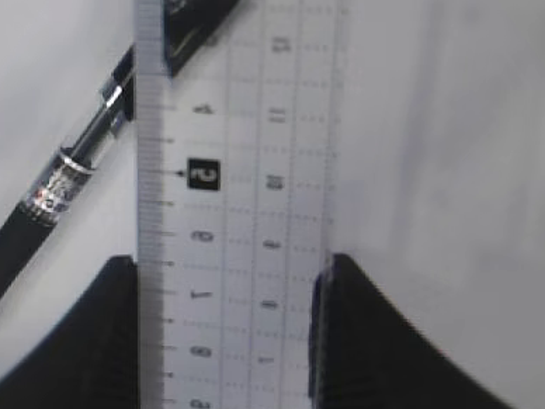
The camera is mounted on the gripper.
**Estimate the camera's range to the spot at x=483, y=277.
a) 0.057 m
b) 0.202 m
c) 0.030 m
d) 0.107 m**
b)

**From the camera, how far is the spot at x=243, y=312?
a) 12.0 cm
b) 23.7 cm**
a)

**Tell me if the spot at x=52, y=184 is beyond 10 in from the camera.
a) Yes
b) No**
b)

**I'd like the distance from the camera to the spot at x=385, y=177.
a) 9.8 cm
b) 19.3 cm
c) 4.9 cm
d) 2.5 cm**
b)

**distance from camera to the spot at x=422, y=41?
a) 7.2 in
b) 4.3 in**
a)

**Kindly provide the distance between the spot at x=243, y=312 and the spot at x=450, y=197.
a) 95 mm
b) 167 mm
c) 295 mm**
a)

